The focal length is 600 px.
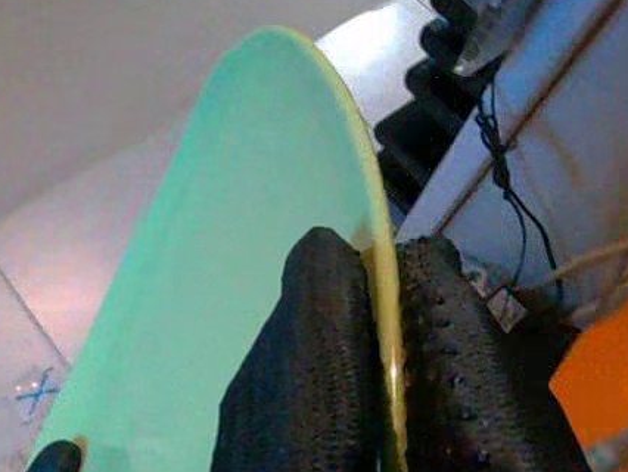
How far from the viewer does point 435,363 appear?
2.56 inches

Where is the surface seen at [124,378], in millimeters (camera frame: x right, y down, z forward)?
(-75, 56, 240)

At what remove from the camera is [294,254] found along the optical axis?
8.4 cm

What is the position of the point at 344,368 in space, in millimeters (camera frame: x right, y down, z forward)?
(3, 14, 65)

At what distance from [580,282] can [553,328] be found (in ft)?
0.20

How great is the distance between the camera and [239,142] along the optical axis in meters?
0.19

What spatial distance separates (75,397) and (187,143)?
0.419ft

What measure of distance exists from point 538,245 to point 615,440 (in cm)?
41.7

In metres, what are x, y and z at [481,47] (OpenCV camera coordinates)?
(0.119, -0.133, 0.409)

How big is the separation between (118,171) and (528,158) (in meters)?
0.60

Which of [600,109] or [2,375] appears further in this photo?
[2,375]

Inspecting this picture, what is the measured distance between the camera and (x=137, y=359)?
0.767ft

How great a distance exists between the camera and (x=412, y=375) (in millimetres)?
69

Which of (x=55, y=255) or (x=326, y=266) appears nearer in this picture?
(x=326, y=266)

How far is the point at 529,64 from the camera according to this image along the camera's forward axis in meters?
0.44

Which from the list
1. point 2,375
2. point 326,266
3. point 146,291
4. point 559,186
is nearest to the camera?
point 326,266

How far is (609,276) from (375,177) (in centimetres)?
49.8

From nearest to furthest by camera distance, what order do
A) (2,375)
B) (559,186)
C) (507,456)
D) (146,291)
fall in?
(507,456), (146,291), (559,186), (2,375)

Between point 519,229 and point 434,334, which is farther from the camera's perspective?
point 519,229

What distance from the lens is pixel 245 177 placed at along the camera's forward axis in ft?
0.59

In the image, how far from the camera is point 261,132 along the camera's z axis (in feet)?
0.57

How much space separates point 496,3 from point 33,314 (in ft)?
2.27

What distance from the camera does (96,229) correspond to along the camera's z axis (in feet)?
2.77
